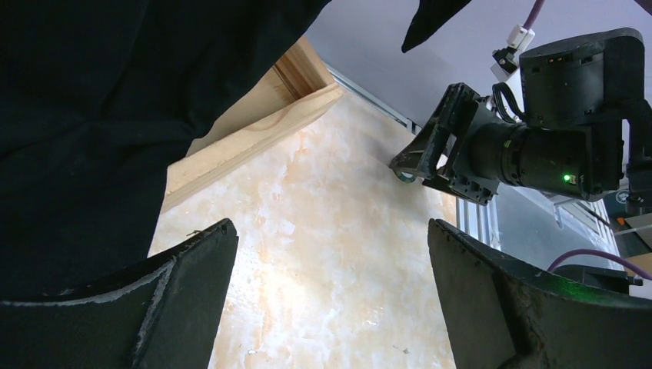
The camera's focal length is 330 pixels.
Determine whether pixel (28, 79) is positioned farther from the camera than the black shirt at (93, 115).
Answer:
No.
